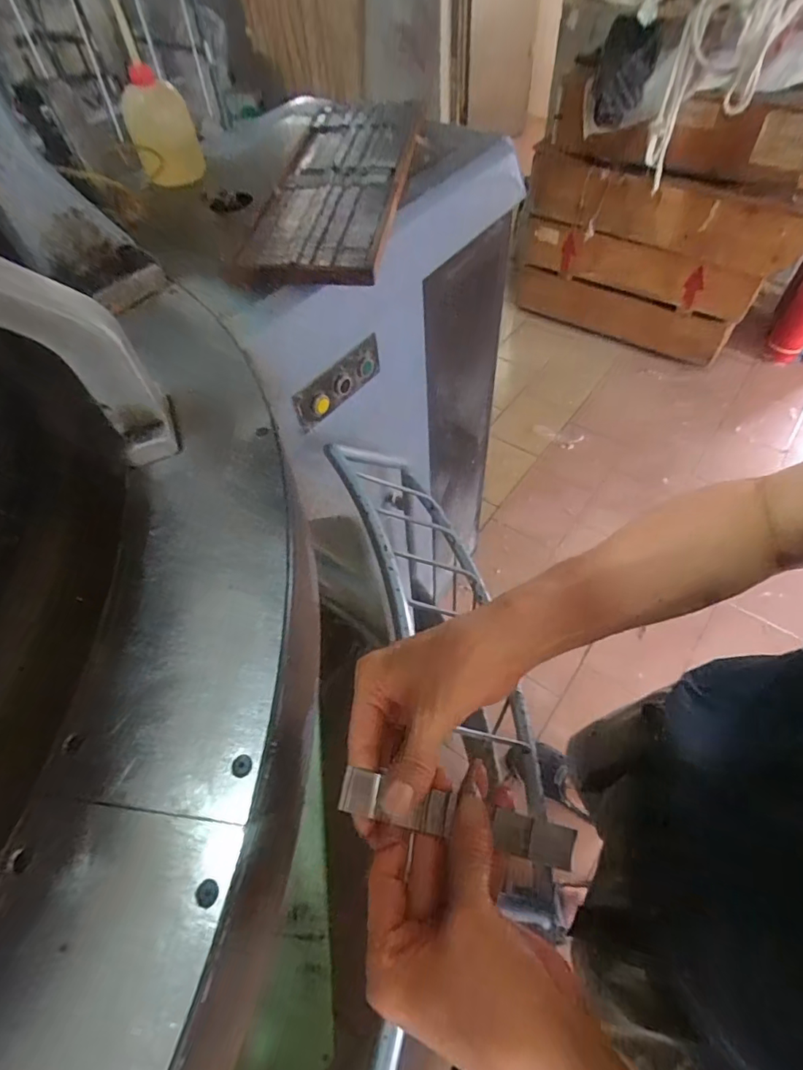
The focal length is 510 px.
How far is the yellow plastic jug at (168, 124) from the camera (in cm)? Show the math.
Edge pixels: (135, 61), (186, 186)
Actual size ≈ 18.2 cm
Apparent size = √((186 - 135)² + (186 - 61)²) = 135 px
Depth = focal length · actual size / apparent size = 510 · 18.2 / 135 = 68.8 cm
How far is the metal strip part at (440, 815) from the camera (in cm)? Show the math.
Edge pixels: (342, 788), (573, 848)
Actual size ≈ 13.7 cm
Apparent size = √((573 - 342)² + (848 - 788)²) = 239 px
Depth = focal length · actual size / apparent size = 510 · 13.7 / 239 = 29.2 cm
